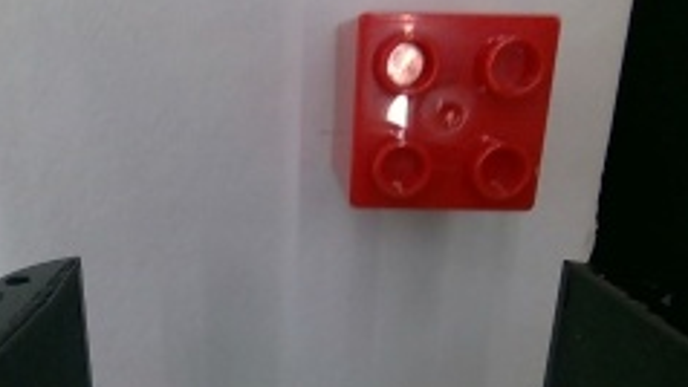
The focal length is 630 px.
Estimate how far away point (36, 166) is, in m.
0.149
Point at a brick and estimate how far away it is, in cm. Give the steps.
Position in the image: (452, 111)
Endpoints: (449, 210), (457, 14)
Size in the image = sqrt((457 - 449)^2 + (210 - 14)^2) = 196 px
Real size ≈ 3.2 cm
Distance = focal length * real size / size in the image = 630 * 3.2 / 196 = 10.3 cm
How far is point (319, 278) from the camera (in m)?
0.153
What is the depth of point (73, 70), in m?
0.142
